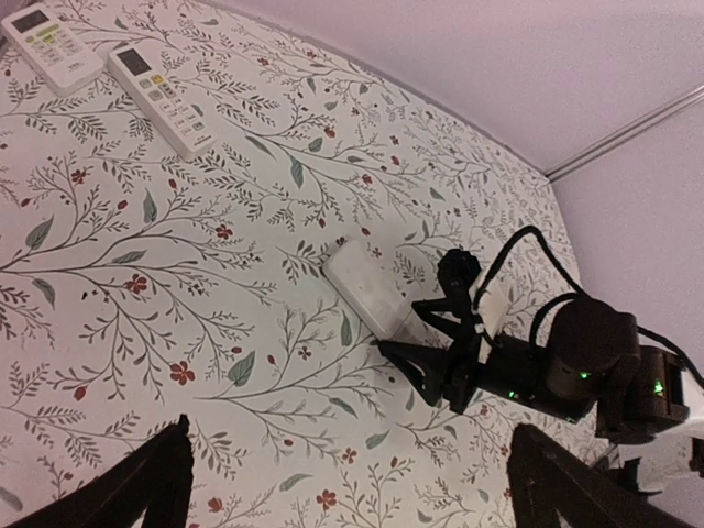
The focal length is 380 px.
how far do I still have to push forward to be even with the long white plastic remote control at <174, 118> 26.1 cm
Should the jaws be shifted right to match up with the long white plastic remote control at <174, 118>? no
